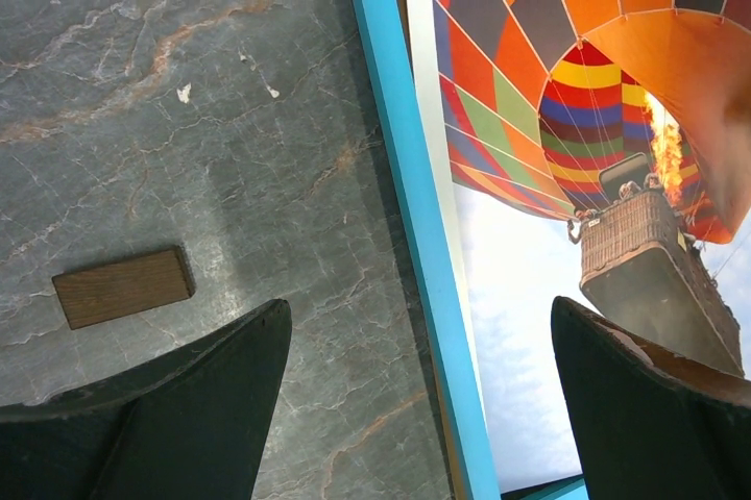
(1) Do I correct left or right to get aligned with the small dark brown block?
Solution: left
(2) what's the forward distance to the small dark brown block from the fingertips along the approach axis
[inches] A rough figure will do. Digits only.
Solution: 2
